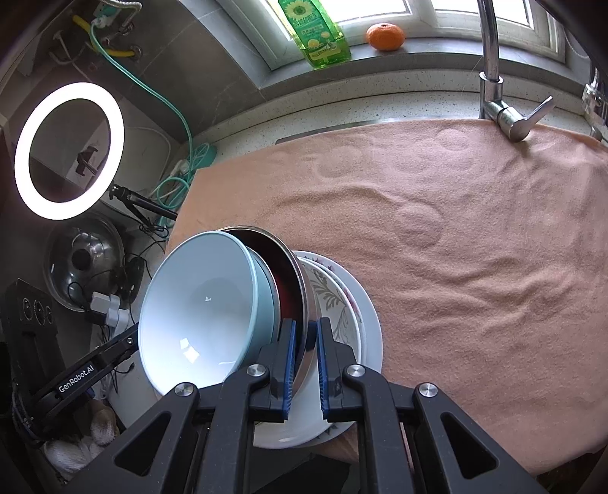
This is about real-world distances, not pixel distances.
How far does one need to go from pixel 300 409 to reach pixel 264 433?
0.04m

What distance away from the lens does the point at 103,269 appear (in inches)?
20.44

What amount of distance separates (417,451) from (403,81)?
1.677ft

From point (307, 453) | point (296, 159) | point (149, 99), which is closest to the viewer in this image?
point (307, 453)

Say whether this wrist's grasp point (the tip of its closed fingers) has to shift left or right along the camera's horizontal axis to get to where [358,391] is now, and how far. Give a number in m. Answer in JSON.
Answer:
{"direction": "right", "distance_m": 0.017}

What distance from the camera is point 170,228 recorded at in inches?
19.26

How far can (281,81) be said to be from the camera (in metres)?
0.39

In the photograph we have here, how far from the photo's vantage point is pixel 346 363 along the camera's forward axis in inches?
3.32

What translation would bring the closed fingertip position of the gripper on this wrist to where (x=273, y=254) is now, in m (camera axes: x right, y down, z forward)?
(-0.022, -0.043, 0.020)

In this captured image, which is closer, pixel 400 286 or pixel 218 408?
pixel 218 408

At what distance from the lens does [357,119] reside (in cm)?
36.5

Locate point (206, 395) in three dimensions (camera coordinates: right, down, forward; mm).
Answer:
(-35, 46, 68)

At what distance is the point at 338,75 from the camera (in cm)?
35.3

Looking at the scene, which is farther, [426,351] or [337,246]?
[337,246]

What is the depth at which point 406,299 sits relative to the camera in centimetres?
19.9

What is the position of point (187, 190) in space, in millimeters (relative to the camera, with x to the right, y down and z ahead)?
(-301, -188, 525)

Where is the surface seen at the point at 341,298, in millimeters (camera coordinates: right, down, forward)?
(29, 28, 184)

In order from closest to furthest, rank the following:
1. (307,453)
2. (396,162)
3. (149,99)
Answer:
(307,453), (396,162), (149,99)

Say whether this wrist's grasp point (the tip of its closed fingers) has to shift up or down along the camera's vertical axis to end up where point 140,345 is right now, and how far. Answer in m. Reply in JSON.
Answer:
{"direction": "down", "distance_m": 0.021}

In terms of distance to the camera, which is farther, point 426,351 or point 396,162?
point 396,162

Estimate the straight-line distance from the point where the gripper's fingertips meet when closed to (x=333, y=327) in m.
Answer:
0.07

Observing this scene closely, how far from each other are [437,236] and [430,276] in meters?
0.04

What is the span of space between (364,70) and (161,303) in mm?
495

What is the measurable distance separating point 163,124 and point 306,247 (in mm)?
645

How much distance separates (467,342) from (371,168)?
0.22 meters

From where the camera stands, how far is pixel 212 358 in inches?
5.73

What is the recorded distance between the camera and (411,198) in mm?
230
